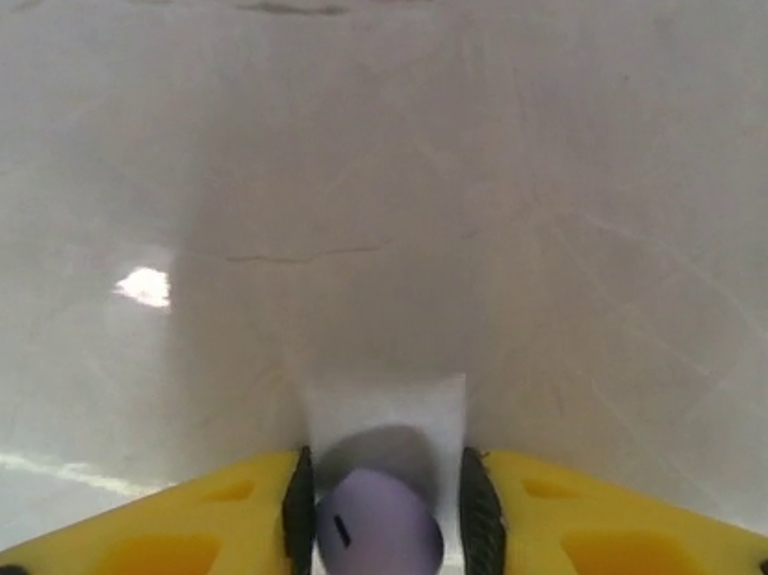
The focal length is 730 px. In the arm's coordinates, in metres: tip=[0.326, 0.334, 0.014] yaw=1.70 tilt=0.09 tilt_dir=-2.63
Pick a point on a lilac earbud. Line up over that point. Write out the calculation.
Lilac earbud: pixel (381, 546)
Spot straight below the gripper: (386, 488)
Error right in the picture ≈ 0.000 m
Error up in the picture ≈ 0.000 m
Picture right, in the arm's axes = (cos(yaw), sin(yaw)) = (cos(1.70), sin(1.70)) = (-0.129, 0.992)
Picture up, in the arm's axes = (-sin(yaw), cos(yaw)) = (-0.992, -0.129)
Move = error right × picture right + error up × picture up = 0.000 × (-0.129, 0.992) + 0.000 × (-0.992, -0.129) = (0.000, 0.000) m
New position = tip + move = (0.326, 0.334) + (0.000, 0.000) = (0.326, 0.334) m
Distance to move = √(0.000² + 0.000²) = 0.000 m
Already lined up (within 0.02 m)? 0.000 < 0.02, so yes
